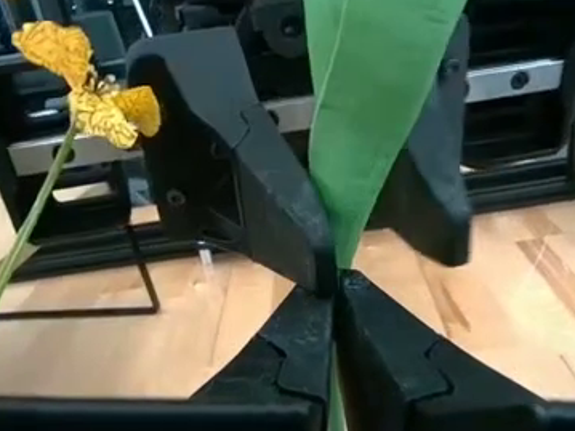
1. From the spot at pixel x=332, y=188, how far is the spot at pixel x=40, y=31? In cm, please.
9.1 centimetres
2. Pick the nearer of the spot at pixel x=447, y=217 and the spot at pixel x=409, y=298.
The spot at pixel x=447, y=217
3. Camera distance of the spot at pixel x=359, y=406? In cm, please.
8.3 centimetres
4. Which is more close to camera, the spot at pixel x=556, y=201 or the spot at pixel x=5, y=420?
The spot at pixel x=5, y=420
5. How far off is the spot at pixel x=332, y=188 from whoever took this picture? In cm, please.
9.5 centimetres
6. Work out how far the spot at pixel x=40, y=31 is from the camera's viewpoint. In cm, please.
13.1 centimetres
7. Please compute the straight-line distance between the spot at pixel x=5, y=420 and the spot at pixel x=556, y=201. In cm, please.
61.0 centimetres
